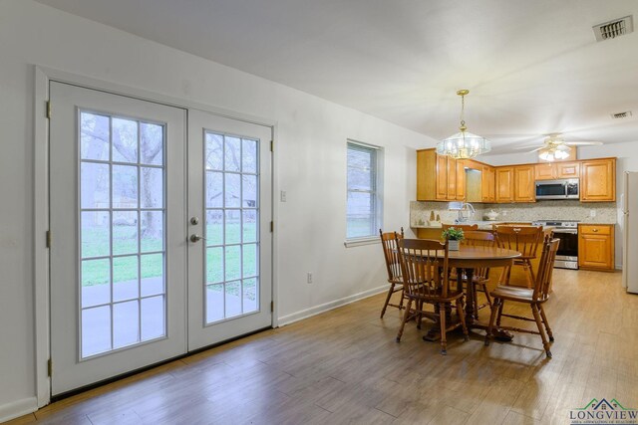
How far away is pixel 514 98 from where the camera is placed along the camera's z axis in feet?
13.0

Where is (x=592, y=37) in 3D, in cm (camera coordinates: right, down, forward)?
(200, -128, 256)

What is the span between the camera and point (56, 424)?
196cm

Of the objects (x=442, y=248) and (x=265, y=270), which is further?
(x=265, y=270)

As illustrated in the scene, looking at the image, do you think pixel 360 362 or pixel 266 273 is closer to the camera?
pixel 360 362

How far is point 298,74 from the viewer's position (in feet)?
10.9

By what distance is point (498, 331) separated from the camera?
10.5 feet

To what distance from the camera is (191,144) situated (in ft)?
9.46

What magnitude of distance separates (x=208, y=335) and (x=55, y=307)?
1161 mm

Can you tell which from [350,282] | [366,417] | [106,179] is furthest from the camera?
[350,282]

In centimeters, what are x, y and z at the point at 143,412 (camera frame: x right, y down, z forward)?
(-104, 118, 206)

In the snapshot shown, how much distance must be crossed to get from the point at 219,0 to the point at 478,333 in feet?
11.4

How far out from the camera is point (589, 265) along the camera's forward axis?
660 centimetres

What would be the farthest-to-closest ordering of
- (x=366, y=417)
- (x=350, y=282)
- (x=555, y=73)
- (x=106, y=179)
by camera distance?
(x=350, y=282) → (x=555, y=73) → (x=106, y=179) → (x=366, y=417)

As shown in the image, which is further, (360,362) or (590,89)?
(590,89)

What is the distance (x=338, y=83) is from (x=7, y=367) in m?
3.36

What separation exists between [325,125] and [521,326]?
117 inches

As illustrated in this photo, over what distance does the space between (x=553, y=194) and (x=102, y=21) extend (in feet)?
26.0

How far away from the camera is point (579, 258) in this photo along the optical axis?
22.0 ft

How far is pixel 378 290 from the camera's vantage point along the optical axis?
4992 mm

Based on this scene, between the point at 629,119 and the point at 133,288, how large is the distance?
6.42 meters

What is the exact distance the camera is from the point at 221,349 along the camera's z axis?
2.99 metres

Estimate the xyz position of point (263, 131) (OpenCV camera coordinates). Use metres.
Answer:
(-0.54, -0.79, 3.41)
